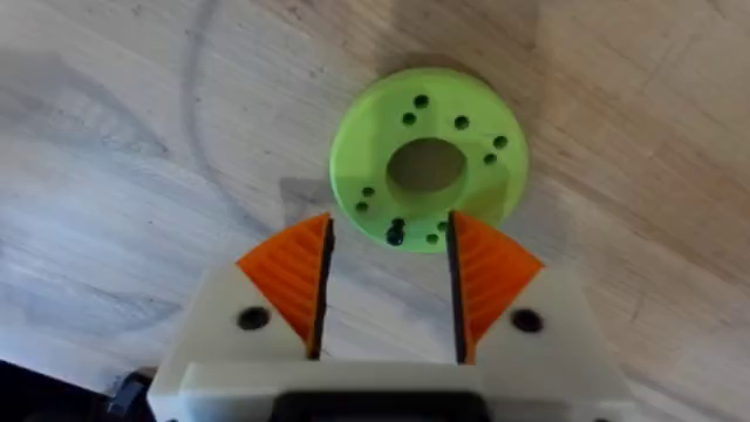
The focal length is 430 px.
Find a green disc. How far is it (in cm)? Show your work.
Pixel: (430, 151)
Opposite edges: (338, 202), (513, 114)
Apparent size = √((513 − 338)² + (202 − 114)²) = 196 px
Actual size ≈ 9.0 cm
Depth = focal length × actual size / apparent size = 430 × 9.0 / 196 = 19.7 cm
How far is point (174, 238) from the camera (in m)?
0.240
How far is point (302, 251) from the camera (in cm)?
16.8
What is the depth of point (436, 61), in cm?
18.3
